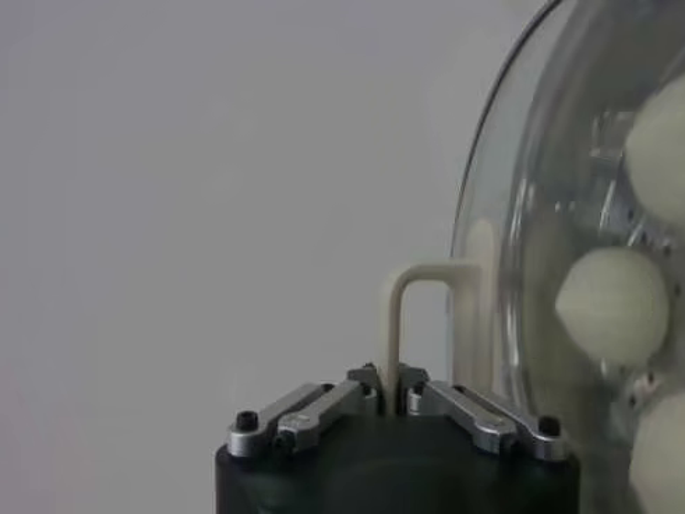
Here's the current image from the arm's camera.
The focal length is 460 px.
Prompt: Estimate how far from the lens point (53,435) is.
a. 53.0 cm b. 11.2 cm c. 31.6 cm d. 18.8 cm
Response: a

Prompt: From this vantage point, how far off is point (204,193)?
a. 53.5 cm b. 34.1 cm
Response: a

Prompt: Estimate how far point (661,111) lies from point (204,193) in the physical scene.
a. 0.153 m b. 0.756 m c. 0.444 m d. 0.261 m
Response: c

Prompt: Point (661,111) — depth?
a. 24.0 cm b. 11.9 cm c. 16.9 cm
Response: a

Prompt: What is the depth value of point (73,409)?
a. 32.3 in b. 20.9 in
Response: b

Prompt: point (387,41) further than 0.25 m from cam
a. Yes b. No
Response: a

